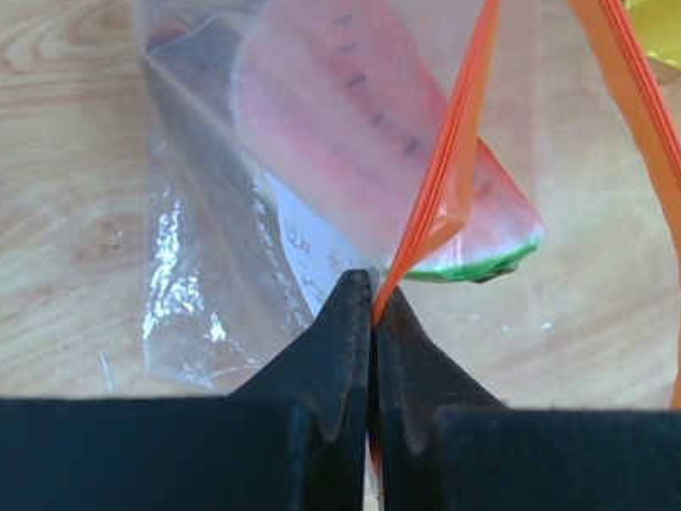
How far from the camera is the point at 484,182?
0.21 metres

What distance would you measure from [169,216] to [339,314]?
23.9cm

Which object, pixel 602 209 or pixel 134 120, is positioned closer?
pixel 134 120

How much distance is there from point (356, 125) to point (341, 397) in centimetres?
16.8

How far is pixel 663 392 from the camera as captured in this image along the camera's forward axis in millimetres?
404

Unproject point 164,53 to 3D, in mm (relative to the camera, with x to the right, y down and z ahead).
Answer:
(-84, -97, 312)

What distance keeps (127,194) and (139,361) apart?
8.5 cm

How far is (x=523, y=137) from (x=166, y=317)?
0.722 ft

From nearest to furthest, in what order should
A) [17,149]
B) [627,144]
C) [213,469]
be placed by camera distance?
[213,469] < [17,149] < [627,144]

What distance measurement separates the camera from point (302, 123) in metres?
0.24

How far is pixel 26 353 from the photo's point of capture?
0.34 metres

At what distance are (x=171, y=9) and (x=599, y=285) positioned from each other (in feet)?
0.93

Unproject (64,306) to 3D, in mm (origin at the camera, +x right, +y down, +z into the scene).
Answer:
(-136, 25, 336)

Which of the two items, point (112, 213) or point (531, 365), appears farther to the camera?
point (531, 365)

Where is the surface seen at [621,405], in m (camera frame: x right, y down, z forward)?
(0.172, 0.091, 0.399)

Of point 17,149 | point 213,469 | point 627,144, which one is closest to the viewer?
point 213,469

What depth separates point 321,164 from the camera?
0.774 feet

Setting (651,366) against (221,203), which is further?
(651,366)

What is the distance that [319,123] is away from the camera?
9.44 inches

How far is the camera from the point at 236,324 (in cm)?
34.4

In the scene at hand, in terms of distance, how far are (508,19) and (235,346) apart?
0.773ft

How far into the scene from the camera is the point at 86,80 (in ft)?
1.07

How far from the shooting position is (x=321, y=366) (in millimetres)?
94
